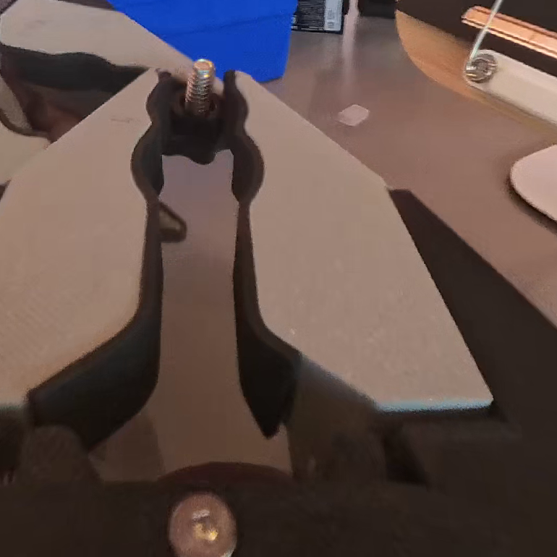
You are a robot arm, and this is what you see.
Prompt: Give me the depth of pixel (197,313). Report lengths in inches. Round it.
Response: 10 inches.

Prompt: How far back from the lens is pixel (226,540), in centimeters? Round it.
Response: 6 centimeters.

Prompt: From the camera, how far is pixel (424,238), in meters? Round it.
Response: 0.09 meters.

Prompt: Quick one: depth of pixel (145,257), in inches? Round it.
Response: 3 inches.

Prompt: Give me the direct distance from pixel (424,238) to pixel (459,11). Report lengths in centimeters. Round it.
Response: 20 centimeters.

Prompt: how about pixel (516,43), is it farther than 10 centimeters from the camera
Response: Yep.

